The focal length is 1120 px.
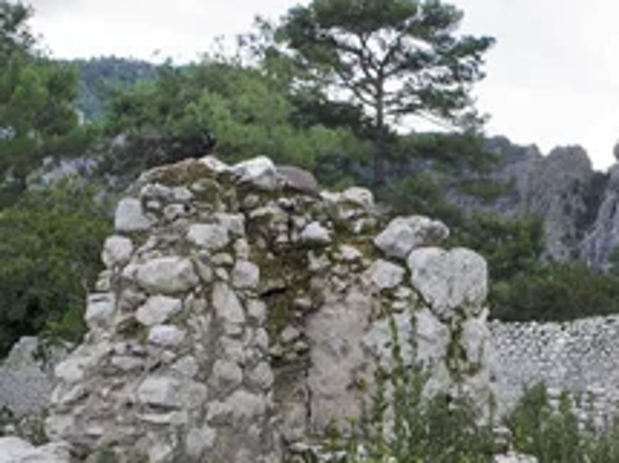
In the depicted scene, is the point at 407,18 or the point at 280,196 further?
the point at 407,18

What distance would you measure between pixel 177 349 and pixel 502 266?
2613 cm

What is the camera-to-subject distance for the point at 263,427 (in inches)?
252

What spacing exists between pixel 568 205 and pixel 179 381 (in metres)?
59.3

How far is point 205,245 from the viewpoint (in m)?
6.17

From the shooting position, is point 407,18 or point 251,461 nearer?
point 251,461

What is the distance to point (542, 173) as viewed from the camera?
66.3m

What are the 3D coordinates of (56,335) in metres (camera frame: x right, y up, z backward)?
(-4.59, -1.93, -21.11)

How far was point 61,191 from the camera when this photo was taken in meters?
25.9

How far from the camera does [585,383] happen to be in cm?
2089

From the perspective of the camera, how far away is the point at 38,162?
27.2m

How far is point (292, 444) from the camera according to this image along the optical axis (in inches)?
261

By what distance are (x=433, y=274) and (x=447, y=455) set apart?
221 centimetres

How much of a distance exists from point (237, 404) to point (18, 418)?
549 inches

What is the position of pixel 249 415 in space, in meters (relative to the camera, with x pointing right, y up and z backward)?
(-0.33, -1.03, -6.27)

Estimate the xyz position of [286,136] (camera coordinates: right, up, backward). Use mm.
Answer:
(-493, 2242, -27098)

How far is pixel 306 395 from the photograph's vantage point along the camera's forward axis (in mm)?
6753

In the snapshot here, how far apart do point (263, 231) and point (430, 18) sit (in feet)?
81.4

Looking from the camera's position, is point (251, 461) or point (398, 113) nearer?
point (251, 461)

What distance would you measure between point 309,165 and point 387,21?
5.44 metres

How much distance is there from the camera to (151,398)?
5.75 m
